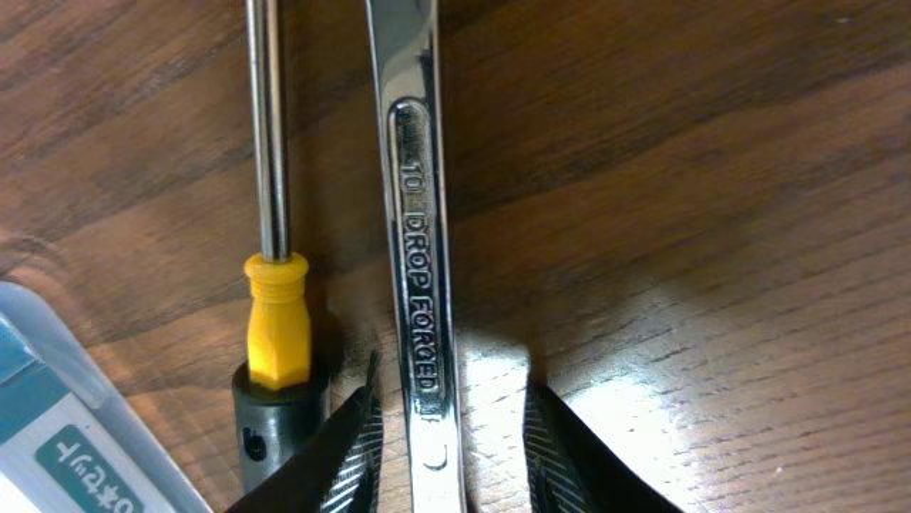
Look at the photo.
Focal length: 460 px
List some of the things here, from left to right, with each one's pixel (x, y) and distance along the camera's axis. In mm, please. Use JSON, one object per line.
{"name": "clear plastic box", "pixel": [70, 441], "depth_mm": 98}
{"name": "yellow and black screwdriver", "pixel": [278, 394], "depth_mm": 84}
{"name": "silver metal wrench", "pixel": [403, 33], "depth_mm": 67}

